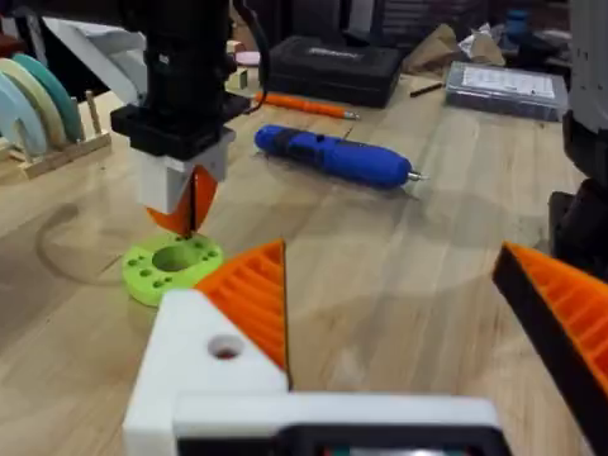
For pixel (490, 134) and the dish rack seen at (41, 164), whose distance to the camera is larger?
pixel (490, 134)
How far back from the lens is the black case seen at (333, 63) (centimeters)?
78.5
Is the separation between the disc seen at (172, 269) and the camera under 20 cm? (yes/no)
No
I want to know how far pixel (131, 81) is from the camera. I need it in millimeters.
337
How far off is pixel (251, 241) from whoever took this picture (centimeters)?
46.5
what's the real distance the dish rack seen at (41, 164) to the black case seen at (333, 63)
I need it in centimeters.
48.3
